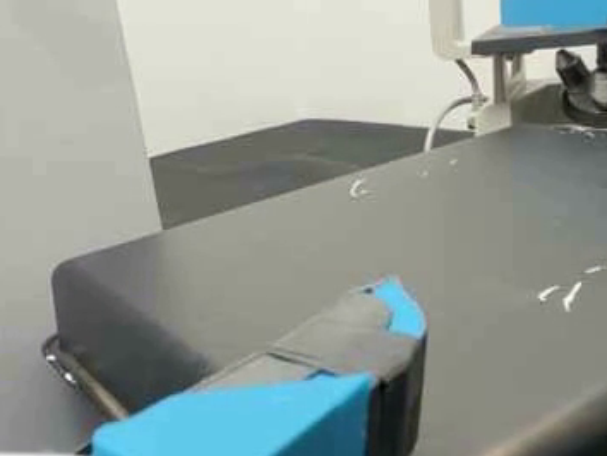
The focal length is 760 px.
distance between the black tray at (x=568, y=302) and the spot at pixel (x=136, y=16): 996 millimeters
the black tray at (x=568, y=302) range from camera: 250 millimeters
larger camera distance the spot at pixel (x=24, y=240) or the spot at pixel (x=136, y=16): the spot at pixel (x=136, y=16)
the spot at pixel (x=527, y=348) distance to camera: 224 millimeters
the spot at pixel (x=74, y=237) depth: 375 millimeters
range to the spot at pixel (x=366, y=110): 1242 millimeters
larger camera distance the spot at pixel (x=528, y=270) or the spot at pixel (x=36, y=426): the spot at pixel (x=36, y=426)
